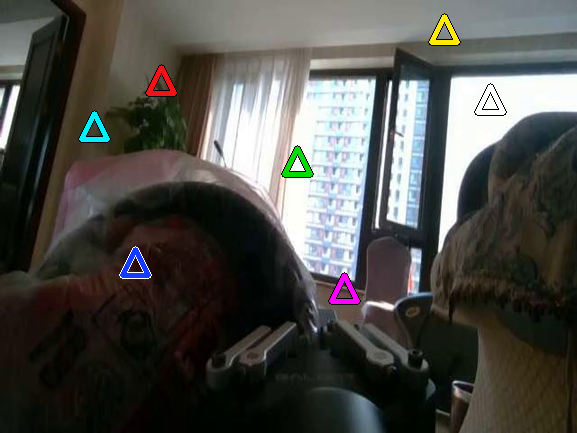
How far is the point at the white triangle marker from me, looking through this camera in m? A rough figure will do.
2.8 m

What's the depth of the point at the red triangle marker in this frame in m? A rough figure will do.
3.4 m

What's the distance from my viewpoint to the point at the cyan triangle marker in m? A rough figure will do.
2.7 m

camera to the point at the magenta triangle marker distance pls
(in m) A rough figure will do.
2.8 m

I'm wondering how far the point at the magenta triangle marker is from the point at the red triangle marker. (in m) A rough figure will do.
2.7 m

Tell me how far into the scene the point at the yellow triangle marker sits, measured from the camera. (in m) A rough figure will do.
2.6 m

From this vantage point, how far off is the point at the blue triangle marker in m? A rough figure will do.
0.2 m

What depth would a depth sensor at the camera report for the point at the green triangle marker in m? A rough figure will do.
3.1 m

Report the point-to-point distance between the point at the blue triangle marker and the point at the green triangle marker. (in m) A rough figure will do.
3.0 m

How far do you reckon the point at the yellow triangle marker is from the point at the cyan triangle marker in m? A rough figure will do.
3.3 m

